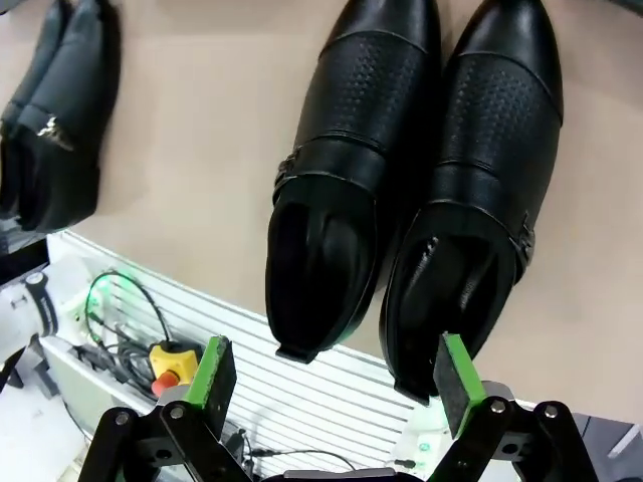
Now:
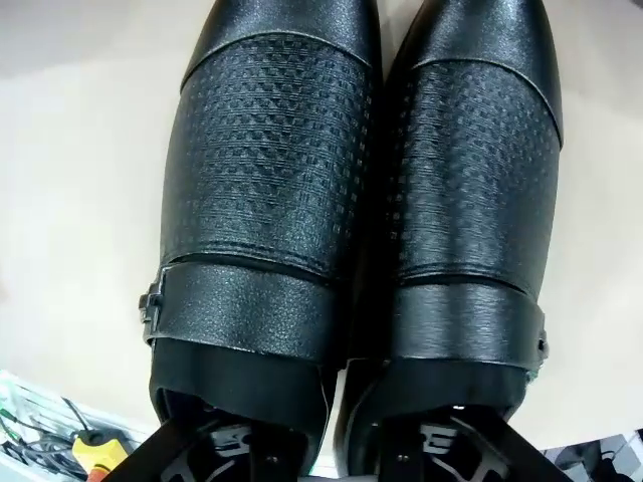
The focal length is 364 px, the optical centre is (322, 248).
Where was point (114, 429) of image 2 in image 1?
[193, 343]
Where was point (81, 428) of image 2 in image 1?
[163, 339]
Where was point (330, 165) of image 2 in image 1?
[397, 100]
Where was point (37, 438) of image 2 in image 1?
[117, 342]
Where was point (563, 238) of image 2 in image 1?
[571, 193]
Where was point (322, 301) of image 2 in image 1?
[381, 163]
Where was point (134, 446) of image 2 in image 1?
hidden
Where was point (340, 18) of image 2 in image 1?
[413, 26]
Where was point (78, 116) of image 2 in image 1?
[241, 67]
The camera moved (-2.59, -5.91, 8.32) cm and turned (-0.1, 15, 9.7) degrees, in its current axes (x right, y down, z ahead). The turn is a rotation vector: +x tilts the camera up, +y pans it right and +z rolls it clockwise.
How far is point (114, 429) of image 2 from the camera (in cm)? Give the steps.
Same point in image 1: (193, 343)
Lens distortion: too large to triangulate
Depth: about 44.0 cm
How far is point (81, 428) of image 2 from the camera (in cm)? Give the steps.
Same point in image 1: (163, 339)
Lens distortion: too large to triangulate
Depth: about 44.4 cm
